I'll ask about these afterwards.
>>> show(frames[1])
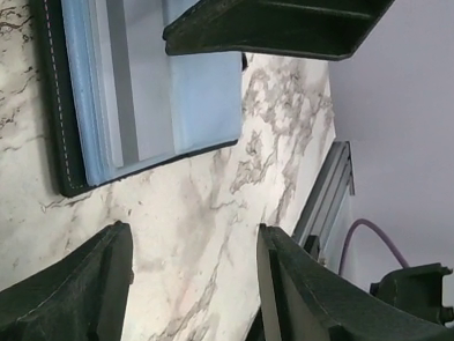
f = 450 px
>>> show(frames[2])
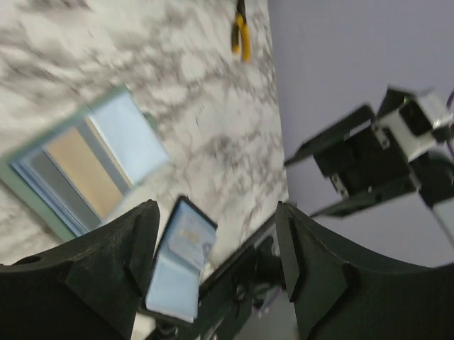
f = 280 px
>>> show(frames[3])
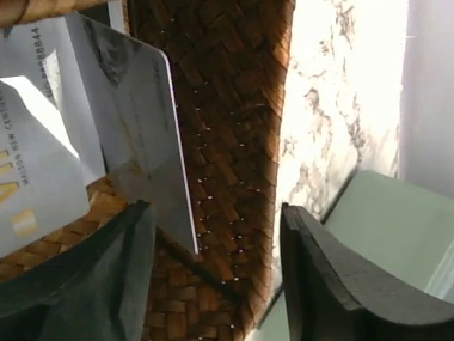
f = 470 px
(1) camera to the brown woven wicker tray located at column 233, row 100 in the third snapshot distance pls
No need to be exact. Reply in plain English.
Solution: Depth: 16 cm.
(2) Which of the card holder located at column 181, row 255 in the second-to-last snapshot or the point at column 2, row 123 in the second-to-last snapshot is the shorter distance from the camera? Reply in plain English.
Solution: That would be the point at column 2, row 123 in the second-to-last snapshot.
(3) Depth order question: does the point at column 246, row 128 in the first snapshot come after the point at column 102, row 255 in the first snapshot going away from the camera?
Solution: Yep
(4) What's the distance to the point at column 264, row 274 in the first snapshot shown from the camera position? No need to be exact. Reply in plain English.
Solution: Around 14 cm.
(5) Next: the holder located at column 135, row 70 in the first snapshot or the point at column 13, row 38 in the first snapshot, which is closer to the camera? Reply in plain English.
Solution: The point at column 13, row 38 in the first snapshot is nearer.
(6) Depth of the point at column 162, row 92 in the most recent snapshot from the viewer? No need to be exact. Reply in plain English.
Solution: About 14 cm from the camera.
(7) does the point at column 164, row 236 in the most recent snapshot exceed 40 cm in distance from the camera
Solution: Nope
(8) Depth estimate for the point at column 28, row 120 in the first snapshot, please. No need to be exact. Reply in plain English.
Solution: Roughly 16 cm.
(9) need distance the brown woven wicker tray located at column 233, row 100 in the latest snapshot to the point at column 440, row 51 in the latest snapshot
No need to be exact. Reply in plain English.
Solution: Roughly 32 cm in a straight line.
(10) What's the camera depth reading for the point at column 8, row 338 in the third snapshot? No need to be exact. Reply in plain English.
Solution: It's 6 cm away.
